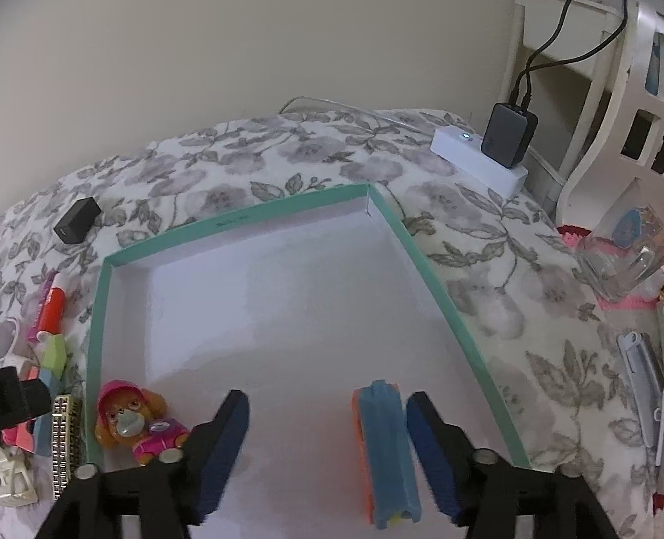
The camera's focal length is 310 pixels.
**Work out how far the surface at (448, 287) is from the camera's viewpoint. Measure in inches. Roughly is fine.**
about 9 in

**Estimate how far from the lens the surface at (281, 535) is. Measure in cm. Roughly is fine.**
about 12 cm

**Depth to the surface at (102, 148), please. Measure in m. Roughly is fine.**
about 0.42 m

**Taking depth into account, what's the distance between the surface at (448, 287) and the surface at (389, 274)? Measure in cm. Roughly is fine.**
about 5 cm

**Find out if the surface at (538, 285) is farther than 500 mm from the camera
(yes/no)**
no

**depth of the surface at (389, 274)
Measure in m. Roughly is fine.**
about 0.23 m

